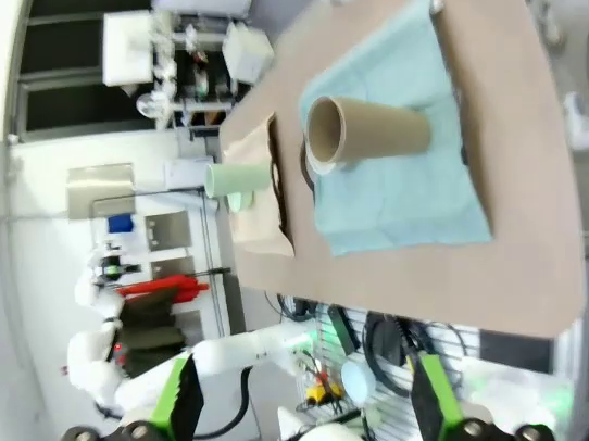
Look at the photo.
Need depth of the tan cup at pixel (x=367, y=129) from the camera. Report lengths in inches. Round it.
about 18 inches
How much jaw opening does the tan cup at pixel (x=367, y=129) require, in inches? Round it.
about 3 inches
